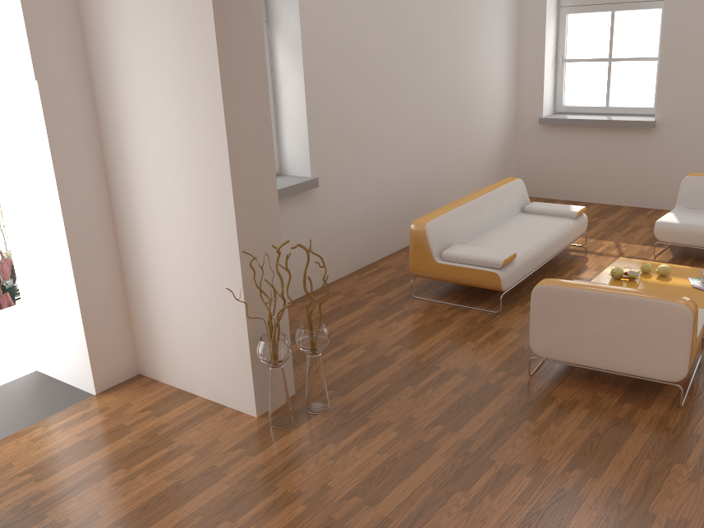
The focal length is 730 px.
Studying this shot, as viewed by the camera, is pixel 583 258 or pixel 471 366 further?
pixel 583 258

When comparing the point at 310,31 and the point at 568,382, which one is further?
the point at 310,31

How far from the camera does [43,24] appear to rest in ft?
13.4

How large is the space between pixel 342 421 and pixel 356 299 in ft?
6.59

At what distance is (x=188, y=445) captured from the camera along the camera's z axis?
13.4 ft

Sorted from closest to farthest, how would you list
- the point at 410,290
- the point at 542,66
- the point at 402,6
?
the point at 410,290, the point at 402,6, the point at 542,66

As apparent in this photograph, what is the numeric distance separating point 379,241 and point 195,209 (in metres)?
3.19

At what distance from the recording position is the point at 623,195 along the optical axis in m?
8.62

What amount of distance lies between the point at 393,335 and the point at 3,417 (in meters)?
2.80

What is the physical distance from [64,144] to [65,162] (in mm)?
110

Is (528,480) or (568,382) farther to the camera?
(568,382)

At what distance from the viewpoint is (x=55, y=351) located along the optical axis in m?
4.89

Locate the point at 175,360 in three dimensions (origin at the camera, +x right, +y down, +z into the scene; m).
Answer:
(-1.14, 0.62, 4.68)

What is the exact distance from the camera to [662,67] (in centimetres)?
799

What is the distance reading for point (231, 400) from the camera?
14.6ft

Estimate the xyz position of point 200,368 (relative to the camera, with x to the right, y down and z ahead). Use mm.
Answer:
(-947, 654, 4536)

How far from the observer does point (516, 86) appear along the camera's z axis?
9033 millimetres

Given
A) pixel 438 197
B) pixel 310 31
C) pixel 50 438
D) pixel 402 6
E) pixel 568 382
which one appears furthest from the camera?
pixel 438 197

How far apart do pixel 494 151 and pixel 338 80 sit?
3.15 m

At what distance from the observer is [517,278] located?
5.82m

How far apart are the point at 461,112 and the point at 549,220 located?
184 centimetres

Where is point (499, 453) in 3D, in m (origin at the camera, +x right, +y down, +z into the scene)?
(0.78, 1.00, 3.85)

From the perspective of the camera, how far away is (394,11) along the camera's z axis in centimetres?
677
